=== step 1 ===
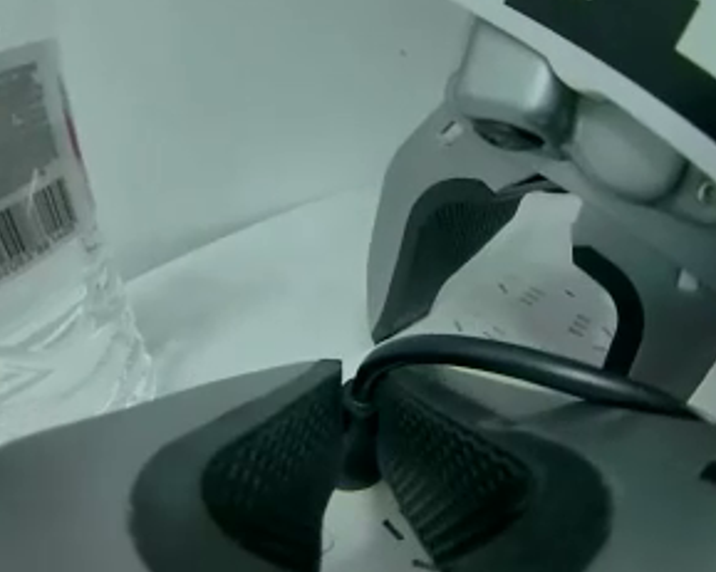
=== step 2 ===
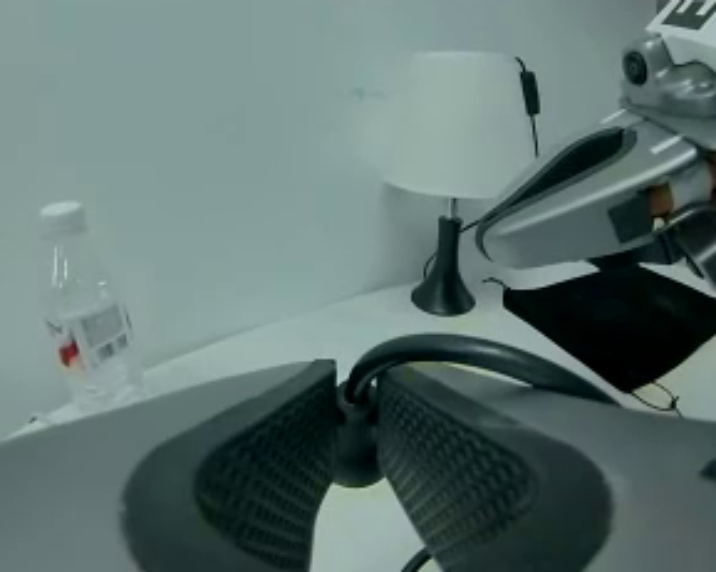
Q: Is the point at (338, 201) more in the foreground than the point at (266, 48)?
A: No
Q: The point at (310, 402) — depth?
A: 86 millimetres
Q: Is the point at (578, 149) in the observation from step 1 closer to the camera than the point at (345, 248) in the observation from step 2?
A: Yes
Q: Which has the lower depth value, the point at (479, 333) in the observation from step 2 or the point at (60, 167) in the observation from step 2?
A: The point at (60, 167) in the observation from step 2
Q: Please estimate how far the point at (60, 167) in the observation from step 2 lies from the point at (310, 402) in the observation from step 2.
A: 379 millimetres
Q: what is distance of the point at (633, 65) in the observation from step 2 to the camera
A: 134 millimetres
